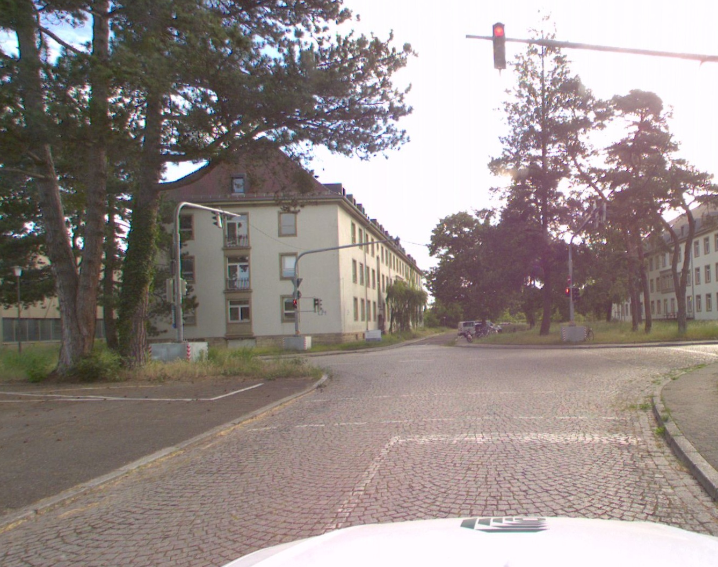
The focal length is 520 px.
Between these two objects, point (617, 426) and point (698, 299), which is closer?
point (617, 426)

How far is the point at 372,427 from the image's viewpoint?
26.4ft

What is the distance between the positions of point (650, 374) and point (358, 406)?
26.9 ft

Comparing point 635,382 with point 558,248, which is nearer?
point 635,382

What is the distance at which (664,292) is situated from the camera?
2768 inches

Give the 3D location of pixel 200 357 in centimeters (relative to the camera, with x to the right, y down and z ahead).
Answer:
(-529, 262, 2040)

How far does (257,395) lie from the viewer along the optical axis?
1292 cm

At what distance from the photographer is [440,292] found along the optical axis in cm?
5088

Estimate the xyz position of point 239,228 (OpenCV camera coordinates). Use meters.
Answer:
(-9.80, -4.73, 51.04)

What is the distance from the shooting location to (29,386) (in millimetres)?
16797

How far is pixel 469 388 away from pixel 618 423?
4.91 metres

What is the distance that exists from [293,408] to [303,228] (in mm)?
35772

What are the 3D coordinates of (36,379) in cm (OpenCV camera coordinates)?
(-857, 273, 1721)

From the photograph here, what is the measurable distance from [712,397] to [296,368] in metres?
11.7

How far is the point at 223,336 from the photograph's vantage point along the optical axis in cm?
4673

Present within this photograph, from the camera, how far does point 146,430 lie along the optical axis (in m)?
9.33

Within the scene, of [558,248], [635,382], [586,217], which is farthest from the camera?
[558,248]

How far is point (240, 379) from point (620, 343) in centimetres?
2106

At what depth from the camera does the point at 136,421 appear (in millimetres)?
10177

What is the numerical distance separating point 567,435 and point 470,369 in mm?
10422

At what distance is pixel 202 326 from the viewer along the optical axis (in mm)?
47143

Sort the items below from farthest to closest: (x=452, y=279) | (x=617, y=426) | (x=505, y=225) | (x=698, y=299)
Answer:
(x=698, y=299)
(x=452, y=279)
(x=505, y=225)
(x=617, y=426)

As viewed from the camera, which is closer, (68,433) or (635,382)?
(68,433)
